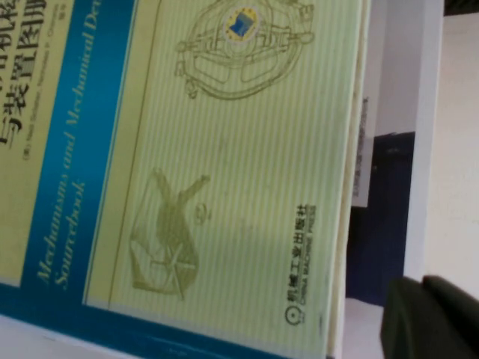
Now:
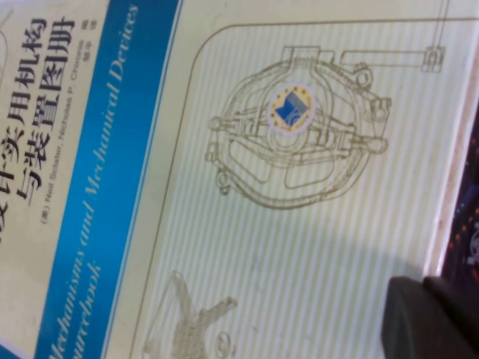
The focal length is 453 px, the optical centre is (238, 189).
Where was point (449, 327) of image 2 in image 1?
on the gripper
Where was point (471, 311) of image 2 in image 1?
on the gripper
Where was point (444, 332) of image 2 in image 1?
on the gripper
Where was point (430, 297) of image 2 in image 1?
on the gripper
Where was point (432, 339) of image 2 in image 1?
on the gripper
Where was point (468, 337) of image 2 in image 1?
on the gripper
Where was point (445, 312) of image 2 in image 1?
on the gripper
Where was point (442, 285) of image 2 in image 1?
on the gripper
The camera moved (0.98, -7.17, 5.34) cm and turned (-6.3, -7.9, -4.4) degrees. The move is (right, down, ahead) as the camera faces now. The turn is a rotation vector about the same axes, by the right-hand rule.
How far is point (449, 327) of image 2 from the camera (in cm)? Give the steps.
Same point in image 1: it moves with the camera, so can't triangulate
Depth: about 8.9 cm
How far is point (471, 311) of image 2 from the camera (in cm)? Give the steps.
Same point in image 1: it moves with the camera, so can't triangulate
Depth: about 9.5 cm
